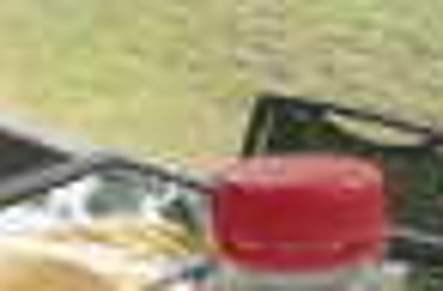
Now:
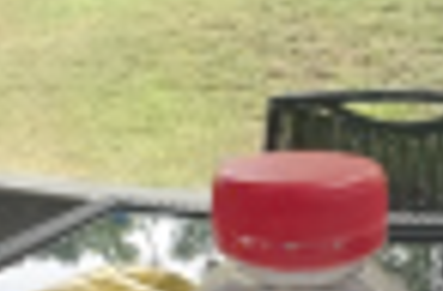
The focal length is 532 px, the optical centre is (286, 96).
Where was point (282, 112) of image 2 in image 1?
[267, 106]
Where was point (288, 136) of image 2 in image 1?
[268, 131]
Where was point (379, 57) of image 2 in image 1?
[341, 70]
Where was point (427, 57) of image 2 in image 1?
[387, 81]
